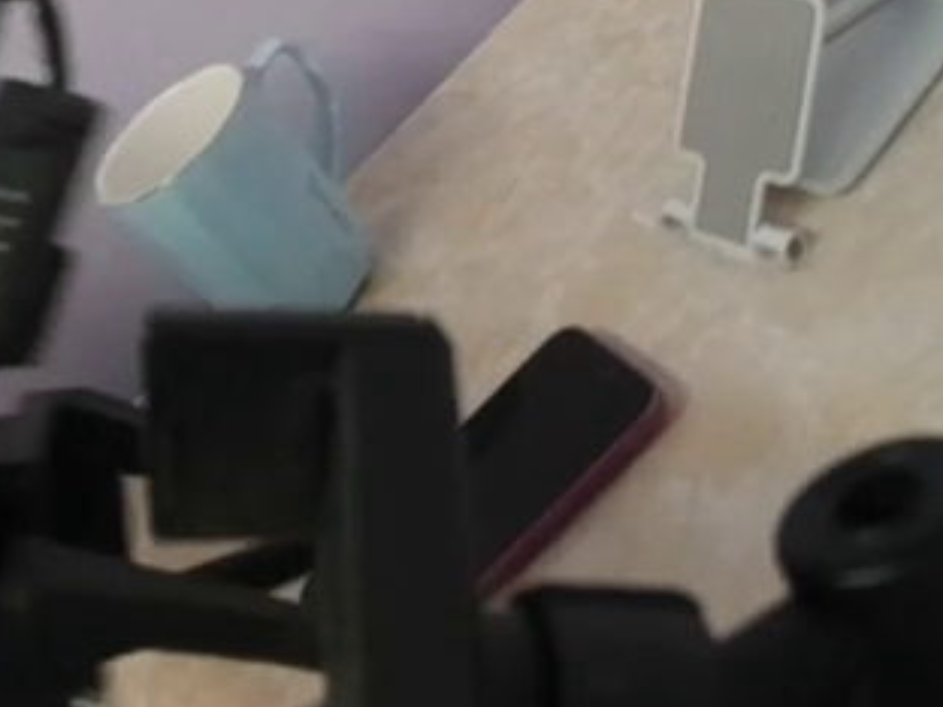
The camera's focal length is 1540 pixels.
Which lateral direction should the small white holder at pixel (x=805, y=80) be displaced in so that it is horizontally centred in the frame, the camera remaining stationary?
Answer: left
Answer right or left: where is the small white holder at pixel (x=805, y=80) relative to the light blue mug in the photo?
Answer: right
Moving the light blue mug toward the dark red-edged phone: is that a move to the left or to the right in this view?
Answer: right
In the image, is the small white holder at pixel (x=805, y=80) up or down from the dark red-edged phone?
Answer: up
